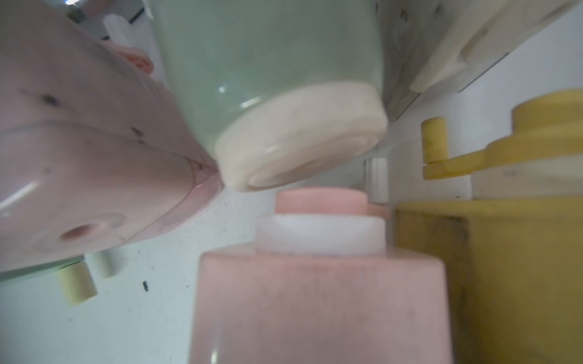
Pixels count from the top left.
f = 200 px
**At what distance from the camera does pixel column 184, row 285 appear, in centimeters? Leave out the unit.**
12

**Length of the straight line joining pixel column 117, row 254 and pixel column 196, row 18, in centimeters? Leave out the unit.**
14

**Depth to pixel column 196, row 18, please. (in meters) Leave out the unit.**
0.04

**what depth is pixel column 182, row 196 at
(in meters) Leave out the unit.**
0.09

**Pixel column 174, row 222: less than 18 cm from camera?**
Yep.

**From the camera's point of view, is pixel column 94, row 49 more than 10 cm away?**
Nope.

